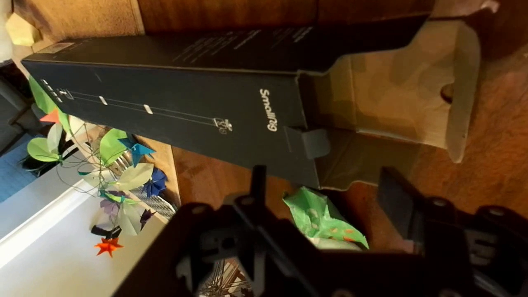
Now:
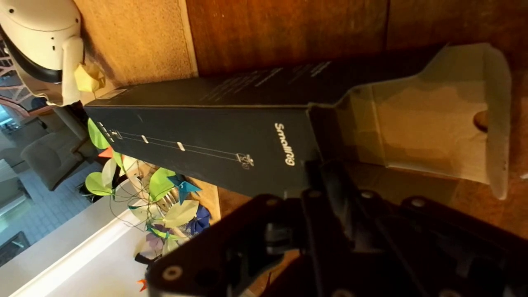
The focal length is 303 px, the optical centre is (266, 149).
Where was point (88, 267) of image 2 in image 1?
[40, 243]
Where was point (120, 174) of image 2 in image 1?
[67, 138]
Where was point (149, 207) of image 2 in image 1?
[101, 172]
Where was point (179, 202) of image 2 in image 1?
[132, 165]
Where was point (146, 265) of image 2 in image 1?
[103, 237]
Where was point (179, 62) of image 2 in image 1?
[122, 13]
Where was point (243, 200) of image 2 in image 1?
[198, 159]
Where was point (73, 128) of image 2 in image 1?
[8, 98]
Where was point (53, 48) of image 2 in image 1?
out of view
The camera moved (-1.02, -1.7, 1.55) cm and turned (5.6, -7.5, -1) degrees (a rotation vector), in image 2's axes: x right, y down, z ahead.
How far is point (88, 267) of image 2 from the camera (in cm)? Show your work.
Same point in image 1: (40, 243)
Lens distortion: small
With the camera's turn undone = (40, 243) rotated by (-5.6, 7.5, 1) degrees = (89, 264)
Disparity in y = 264 − 267 = -3 px, too small to triangulate
Depth ≈ 157.5 cm
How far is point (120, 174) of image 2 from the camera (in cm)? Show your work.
Same point in image 1: (67, 138)
Lens distortion: small
With the camera's turn undone = (67, 138) rotated by (-5.6, 7.5, 1) degrees = (119, 165)
Disparity in y = 165 − 174 = -9 px, too small to triangulate
Depth ≈ 59.9 cm
